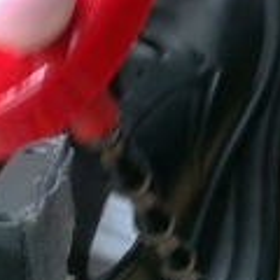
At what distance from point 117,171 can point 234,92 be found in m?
0.13

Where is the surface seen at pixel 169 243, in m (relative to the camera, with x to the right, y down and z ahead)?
(0.012, 0.042, 0.206)

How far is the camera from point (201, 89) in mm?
276

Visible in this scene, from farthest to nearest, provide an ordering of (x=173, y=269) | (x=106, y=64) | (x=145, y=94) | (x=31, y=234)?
(x=145, y=94), (x=173, y=269), (x=106, y=64), (x=31, y=234)

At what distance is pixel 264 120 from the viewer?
0.30 meters

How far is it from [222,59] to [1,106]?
0.545 feet

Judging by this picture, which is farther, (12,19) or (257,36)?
(257,36)

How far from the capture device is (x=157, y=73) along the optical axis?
271 mm

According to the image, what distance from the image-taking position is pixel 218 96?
28.0cm

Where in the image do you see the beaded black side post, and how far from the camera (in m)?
(166, 227), 0.203 m

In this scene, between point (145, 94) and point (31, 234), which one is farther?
point (145, 94)

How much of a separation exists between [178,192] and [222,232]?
1.94 inches

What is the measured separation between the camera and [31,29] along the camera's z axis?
5.00 inches

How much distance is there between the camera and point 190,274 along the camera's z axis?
0.23 metres

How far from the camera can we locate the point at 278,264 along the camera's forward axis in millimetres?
290

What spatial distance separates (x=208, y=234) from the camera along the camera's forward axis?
0.29 m

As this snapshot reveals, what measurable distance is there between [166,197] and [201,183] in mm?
28

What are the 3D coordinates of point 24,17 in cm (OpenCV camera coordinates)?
(-2.8, -3.0, 12.5)
